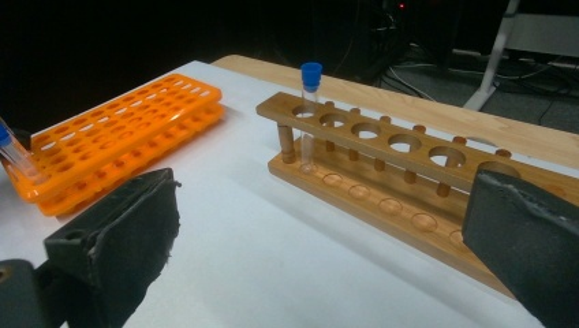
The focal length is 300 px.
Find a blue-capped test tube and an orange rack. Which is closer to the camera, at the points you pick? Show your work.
Blue-capped test tube: pixel (310, 67), depth ≈ 23.6 cm
Orange rack: pixel (90, 152), depth ≈ 32.3 cm
Compare the depths: 23.6 < 32.3
Closer to the camera: blue-capped test tube
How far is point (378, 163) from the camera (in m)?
0.290
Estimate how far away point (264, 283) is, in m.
0.235
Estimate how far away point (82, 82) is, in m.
0.970
